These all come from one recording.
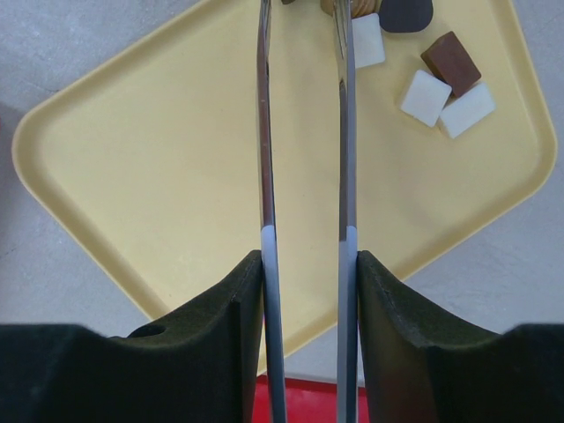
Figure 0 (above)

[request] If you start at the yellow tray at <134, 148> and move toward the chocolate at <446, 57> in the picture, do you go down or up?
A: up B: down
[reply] A
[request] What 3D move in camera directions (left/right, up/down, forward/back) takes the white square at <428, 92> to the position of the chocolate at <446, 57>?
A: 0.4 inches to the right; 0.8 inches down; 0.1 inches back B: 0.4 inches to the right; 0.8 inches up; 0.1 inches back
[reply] B
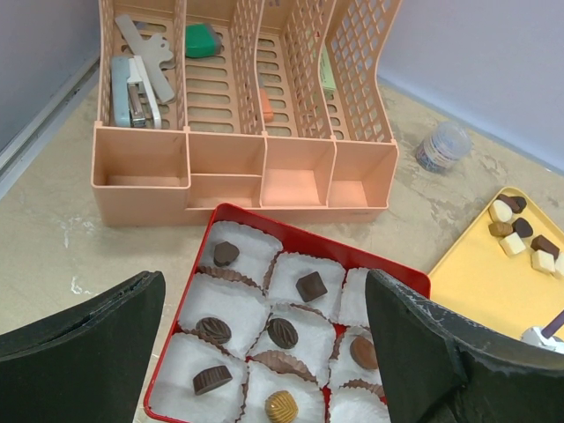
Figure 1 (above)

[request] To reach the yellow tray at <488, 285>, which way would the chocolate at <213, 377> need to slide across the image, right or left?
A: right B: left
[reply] A
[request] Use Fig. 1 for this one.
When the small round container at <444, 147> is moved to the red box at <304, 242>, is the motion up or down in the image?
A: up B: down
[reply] B
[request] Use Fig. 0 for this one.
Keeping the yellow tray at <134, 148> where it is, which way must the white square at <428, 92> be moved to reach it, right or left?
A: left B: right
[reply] A
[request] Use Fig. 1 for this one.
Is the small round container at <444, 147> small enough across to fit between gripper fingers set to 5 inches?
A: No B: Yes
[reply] B
